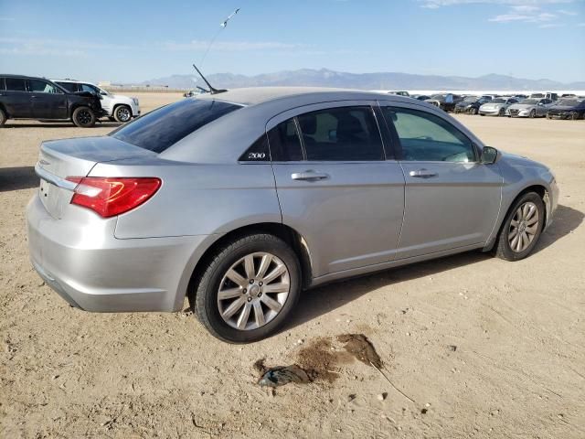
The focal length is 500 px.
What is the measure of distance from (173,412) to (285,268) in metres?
1.15

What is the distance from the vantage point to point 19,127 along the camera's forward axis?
18.1 metres

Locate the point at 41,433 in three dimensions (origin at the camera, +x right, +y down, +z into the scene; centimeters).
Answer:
(-123, 105, 245)

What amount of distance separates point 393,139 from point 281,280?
4.72ft

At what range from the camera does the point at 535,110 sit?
1358 inches

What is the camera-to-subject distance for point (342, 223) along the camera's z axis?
11.6 ft

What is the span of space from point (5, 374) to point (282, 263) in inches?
69.8

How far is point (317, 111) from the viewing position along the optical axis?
357 centimetres

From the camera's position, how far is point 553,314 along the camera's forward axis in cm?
390

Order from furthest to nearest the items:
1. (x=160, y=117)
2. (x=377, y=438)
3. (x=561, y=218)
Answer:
1. (x=561, y=218)
2. (x=160, y=117)
3. (x=377, y=438)

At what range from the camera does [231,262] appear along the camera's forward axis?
122 inches

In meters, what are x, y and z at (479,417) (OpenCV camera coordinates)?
(1.00, 1.06, 2.67)

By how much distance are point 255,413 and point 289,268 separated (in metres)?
1.01

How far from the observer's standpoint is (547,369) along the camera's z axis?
123 inches

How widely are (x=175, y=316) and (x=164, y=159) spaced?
1.27 m

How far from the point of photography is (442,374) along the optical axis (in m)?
3.05

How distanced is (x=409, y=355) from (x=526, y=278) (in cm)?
195

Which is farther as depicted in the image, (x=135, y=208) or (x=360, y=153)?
(x=360, y=153)

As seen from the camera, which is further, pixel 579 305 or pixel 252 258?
pixel 579 305

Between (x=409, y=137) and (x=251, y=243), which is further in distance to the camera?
(x=409, y=137)

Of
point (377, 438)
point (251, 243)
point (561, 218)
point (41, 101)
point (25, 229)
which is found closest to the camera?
point (377, 438)

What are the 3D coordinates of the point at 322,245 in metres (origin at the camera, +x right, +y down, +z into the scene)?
(0.21, 0.18, 3.49)

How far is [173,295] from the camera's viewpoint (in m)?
3.01
